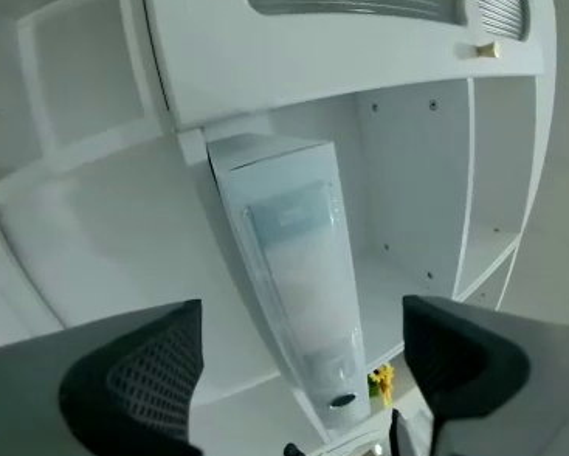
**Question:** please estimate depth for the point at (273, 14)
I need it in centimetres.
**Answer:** Its depth is about 11.4 cm.

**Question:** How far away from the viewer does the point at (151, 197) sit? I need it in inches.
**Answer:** 15.1 in or so.

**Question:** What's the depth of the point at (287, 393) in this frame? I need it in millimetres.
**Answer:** I'd estimate 639 mm.

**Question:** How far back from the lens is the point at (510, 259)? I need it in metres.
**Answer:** The camera is 0.497 m from the point at (510, 259).

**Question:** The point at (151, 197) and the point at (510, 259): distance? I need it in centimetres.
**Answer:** roughly 88.0 cm

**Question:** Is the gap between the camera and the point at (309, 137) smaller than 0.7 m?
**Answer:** Yes.

